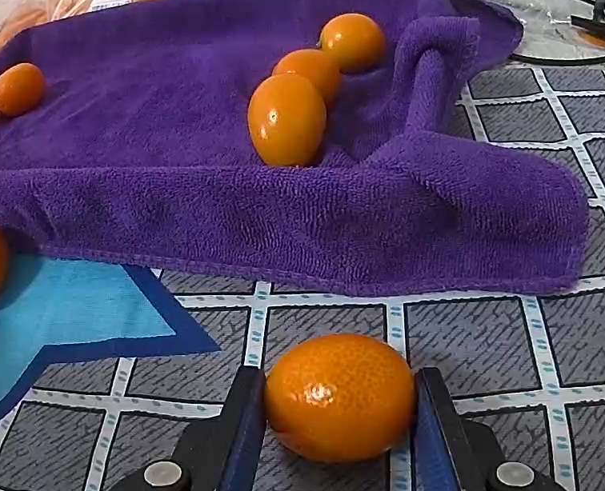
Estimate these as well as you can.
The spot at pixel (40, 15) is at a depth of 15 inches.
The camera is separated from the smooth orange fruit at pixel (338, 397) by 4 inches.
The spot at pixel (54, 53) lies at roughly 13 inches from the camera.
